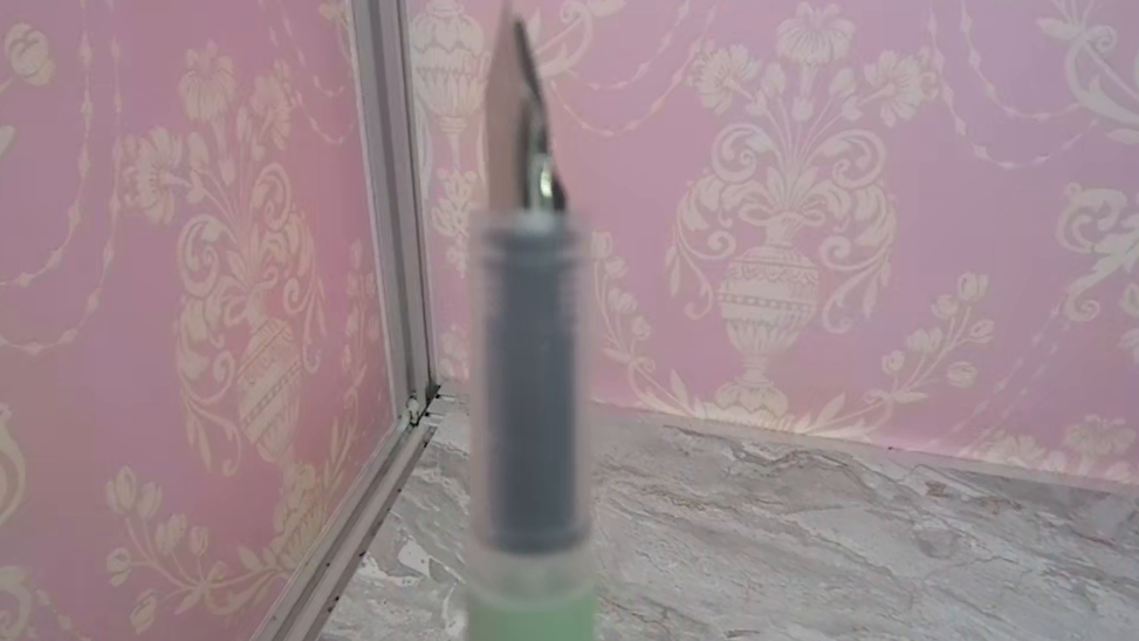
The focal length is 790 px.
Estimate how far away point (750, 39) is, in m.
0.570
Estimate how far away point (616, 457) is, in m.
0.671
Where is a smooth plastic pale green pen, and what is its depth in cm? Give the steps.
Position in the image: (533, 598)
Endpoints: (468, 562), (589, 562)
Size in the image = 589 − 468 = 121 px
Physical size ≈ 1.0 cm
Depth = focal length × physical size ÷ size in the image = 790 × 1.0 ÷ 121 = 6.5 cm
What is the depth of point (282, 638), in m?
0.543
